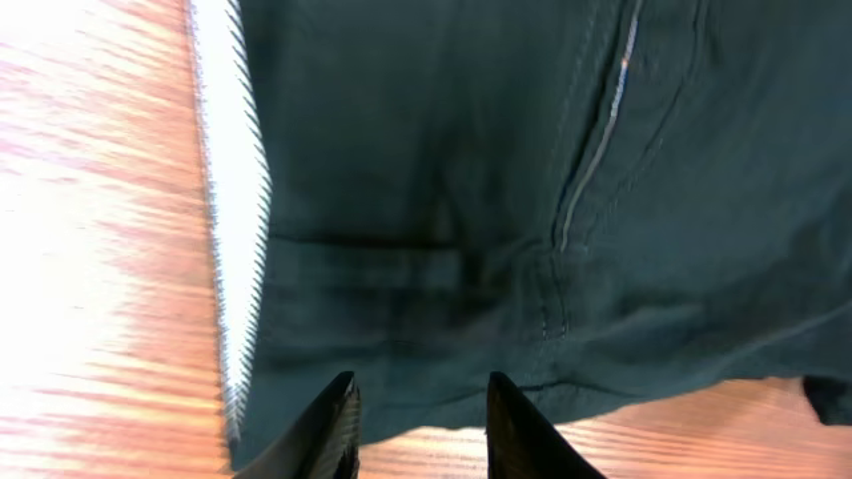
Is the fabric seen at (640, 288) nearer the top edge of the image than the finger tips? Yes.
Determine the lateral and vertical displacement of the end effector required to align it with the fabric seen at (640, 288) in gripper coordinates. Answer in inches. The alignment correction needed for the fabric seen at (640, 288) in the end effector's frame is 4.0 inches to the right and 1.5 inches down.
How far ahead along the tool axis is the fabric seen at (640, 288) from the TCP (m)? Measured along the approach axis, the fingertips are short of the fabric seen at (640, 288) by 0.102 metres.
